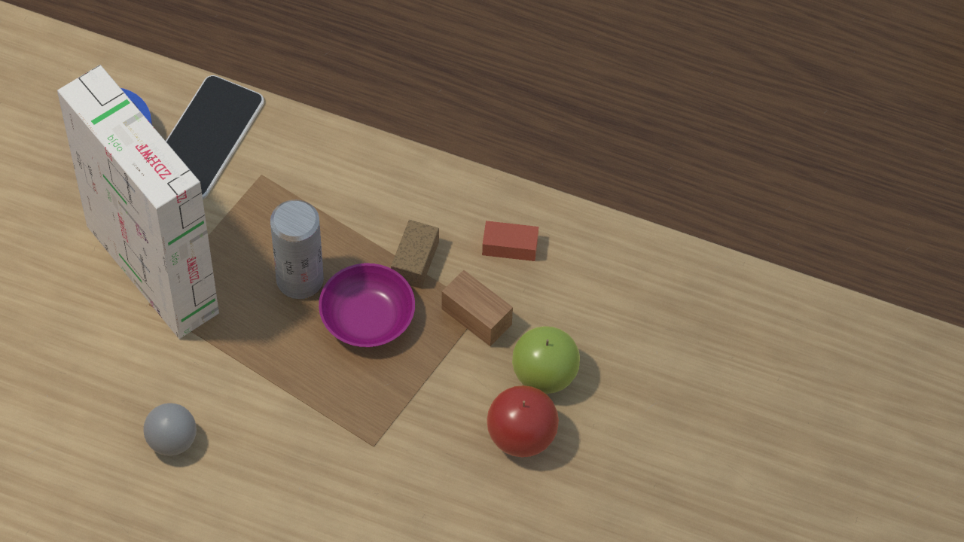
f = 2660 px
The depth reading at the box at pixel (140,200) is 2.74 m.
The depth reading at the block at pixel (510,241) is 2.99 m.
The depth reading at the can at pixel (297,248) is 2.87 m.
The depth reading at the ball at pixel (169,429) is 2.83 m.
